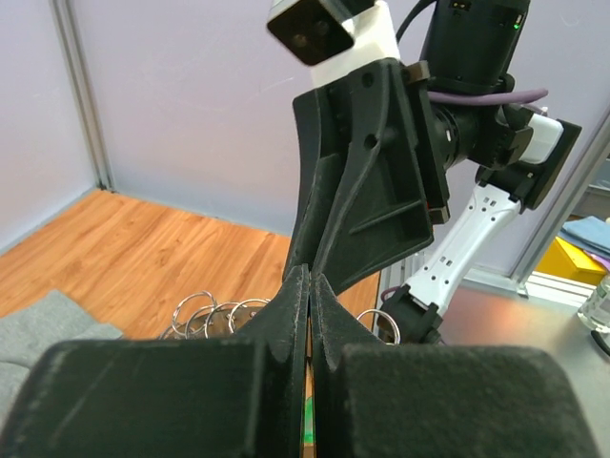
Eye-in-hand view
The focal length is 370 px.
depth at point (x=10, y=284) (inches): 25.4
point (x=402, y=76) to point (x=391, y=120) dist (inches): 1.0
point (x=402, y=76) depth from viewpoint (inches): 7.4
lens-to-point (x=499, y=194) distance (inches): 20.2
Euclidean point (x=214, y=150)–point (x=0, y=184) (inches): 16.1
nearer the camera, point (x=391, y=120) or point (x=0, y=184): point (x=391, y=120)
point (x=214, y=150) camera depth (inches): 32.9
